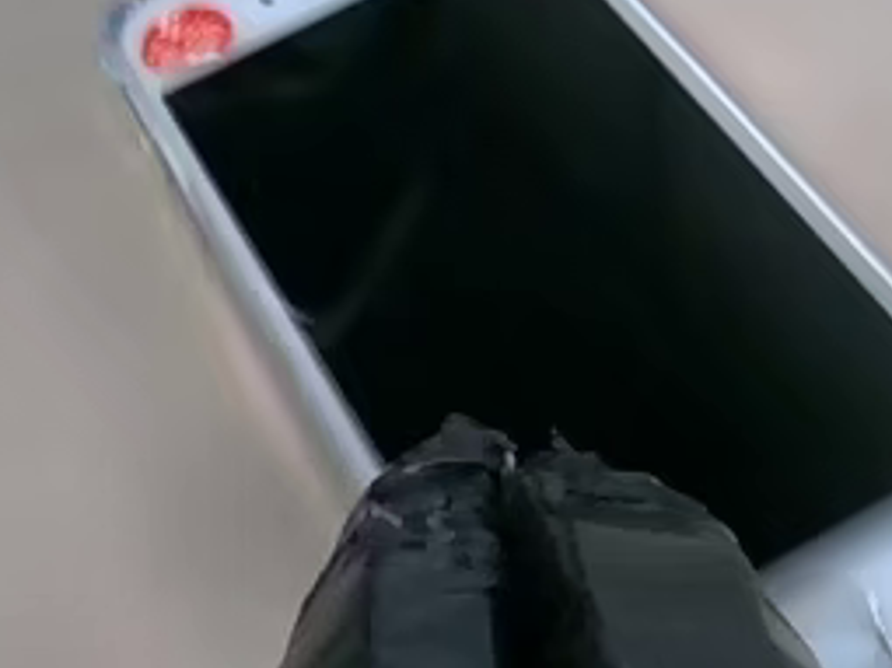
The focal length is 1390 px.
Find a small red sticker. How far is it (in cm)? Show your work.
Position in the image: (187, 36)
Edge pixels: (143, 61), (227, 18)
Apparent span = √((227 - 143)² + (61 - 18)²) = 94 px
Physical span ≈ 1.1 cm
Depth = focal length × physical span / apparent span = 1390 × 1.1 / 94 = 16.3 cm
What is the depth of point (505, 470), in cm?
9.0
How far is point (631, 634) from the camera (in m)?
0.07
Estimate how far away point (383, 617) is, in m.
0.07
